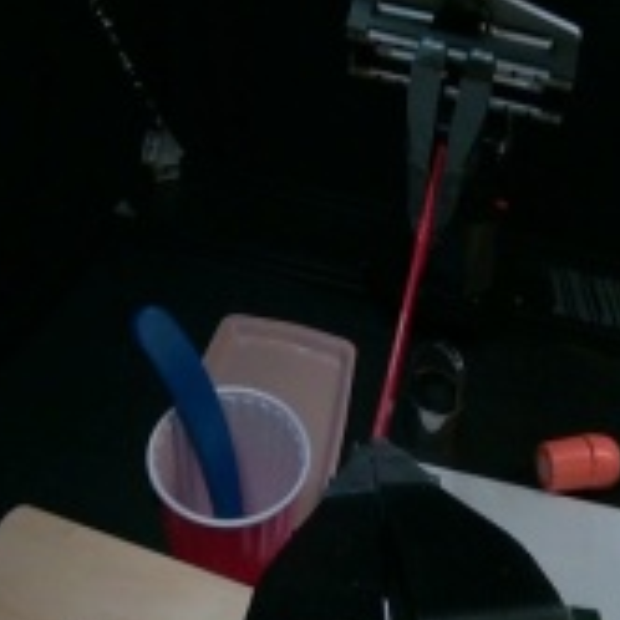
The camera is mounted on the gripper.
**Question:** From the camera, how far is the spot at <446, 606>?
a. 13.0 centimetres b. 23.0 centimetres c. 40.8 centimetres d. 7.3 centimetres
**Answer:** d. 7.3 centimetres

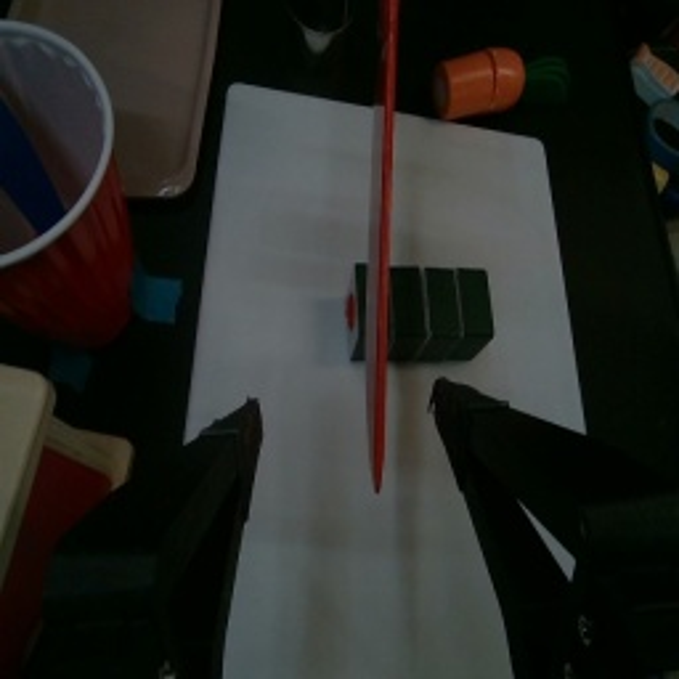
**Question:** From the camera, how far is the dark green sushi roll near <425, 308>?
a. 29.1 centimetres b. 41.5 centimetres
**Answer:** a. 29.1 centimetres

